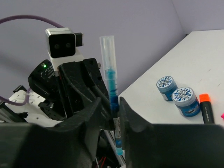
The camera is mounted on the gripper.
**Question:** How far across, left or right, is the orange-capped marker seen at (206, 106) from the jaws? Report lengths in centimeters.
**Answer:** 27.0 centimeters right

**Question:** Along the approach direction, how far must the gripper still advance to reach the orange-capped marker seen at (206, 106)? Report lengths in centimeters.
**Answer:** 12.1 centimeters

